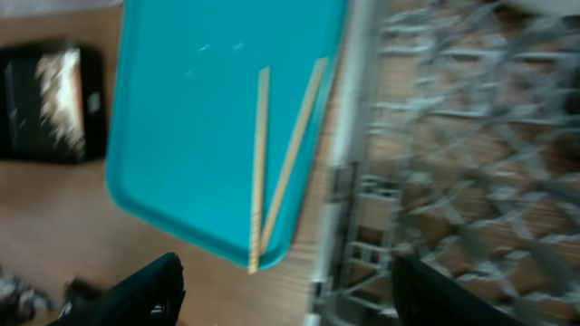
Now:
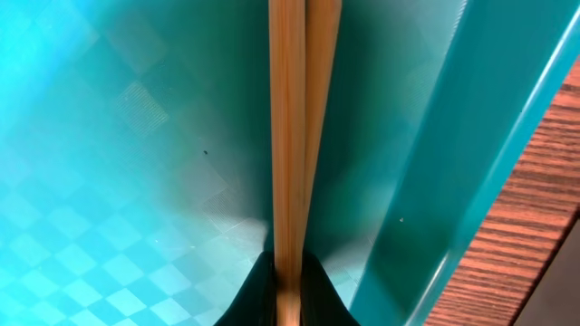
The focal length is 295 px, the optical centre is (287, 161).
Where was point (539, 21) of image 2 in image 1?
[312, 131]
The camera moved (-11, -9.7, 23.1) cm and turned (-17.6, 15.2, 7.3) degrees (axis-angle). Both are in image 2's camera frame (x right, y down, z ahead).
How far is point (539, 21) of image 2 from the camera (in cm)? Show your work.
In image 1: (312, 131)
Lens distortion: small
With the camera's turn undone = (312, 131) rotated by (17.6, -15.2, -7.3) degrees = (221, 34)
Parallax in x = 221 - 539 = -318 px
Pixels from centre = 221 - 287 = -66 px
Depth = (focal length * move right - pixels from centre * move ahead) / parallax = (295 * (-11) - (-66) * 23.1) / (-318) = (-3245 - (-1524.6)) / (-318) = -1720.4 / (-318) = 5.4 cm
